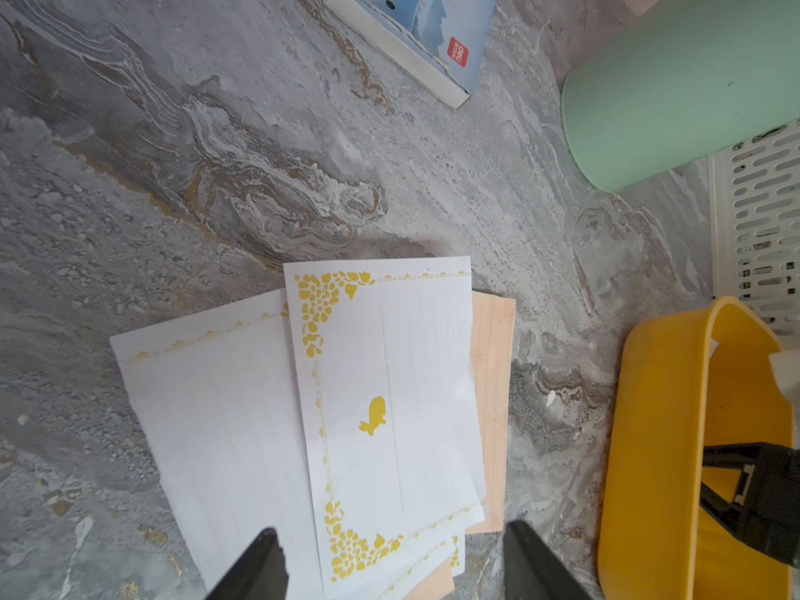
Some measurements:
1. Estimate the sideways and vertical offset of the sheet located at (379,316) from the gripper's line of sight. Measure in centimeters.
Left by 0.7cm, up by 1.1cm
2. Along the viewing direction, how far away is the sheet located at (379,316) (centimeters)?
Around 18.5cm
3. In which direction and by how much should the end effector translate sideways to align with the yellow tub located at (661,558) (centimeters)?
Right by 16.1cm
4. What's the distance from my viewpoint to the yellow tub (centimeters)?
Around 21.8cm
